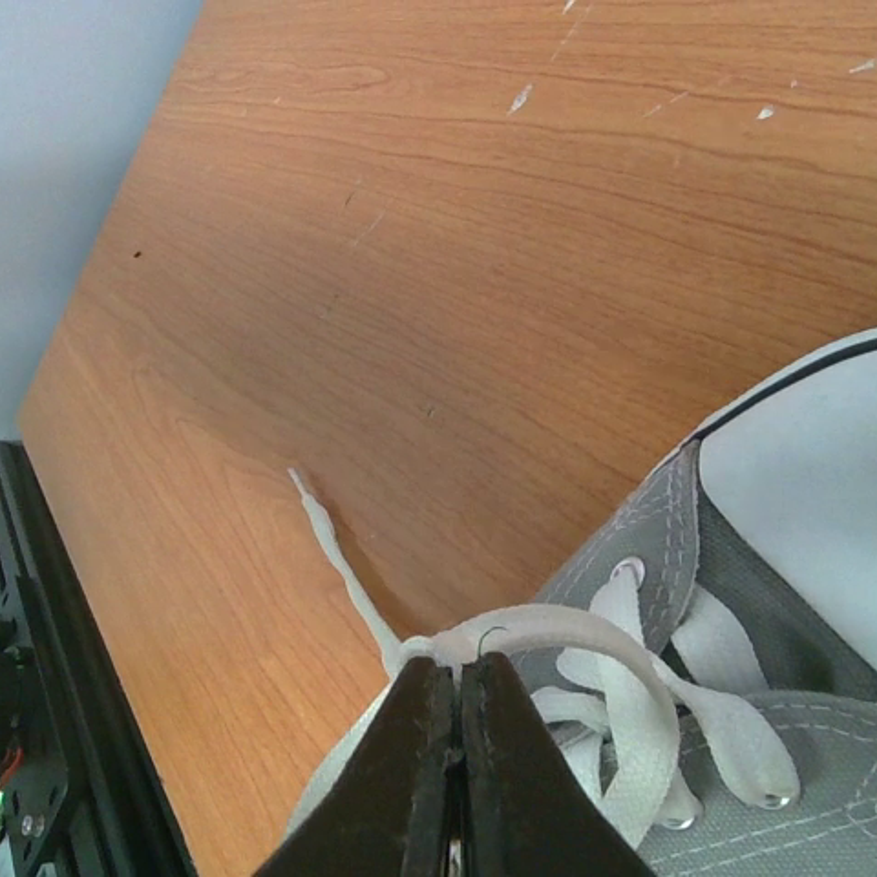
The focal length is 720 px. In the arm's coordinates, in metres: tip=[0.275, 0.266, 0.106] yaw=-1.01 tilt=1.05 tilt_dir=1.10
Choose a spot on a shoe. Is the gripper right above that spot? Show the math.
Shoe: at (806, 707)
Going straight down, the gripper lands at: (613, 702)
Error right in the image ≈ 0.028 m
Error up in the image ≈ -0.001 m
Image right, in the arm's axes = (cos(yaw), sin(yaw)) = (cos(-1.01), sin(-1.01)) = (0.532, -0.847)
Image up, in the arm's axes = (-sin(yaw), cos(yaw)) = (0.847, 0.532)
Move = error right * image right + error up * image up = 0.028 * (0.532, -0.847) + (-0.001) * (0.847, 0.532) = (0.014, -0.024) m
New position = tip + move = (0.275, 0.266) + (0.014, -0.024) = (0.289, 0.242) m
Distance to move = sqrt(0.014^2 + (-0.024)^2) = 0.028 m
Lined up (within 0.02 m)? 0.028 >= 0.02, so no
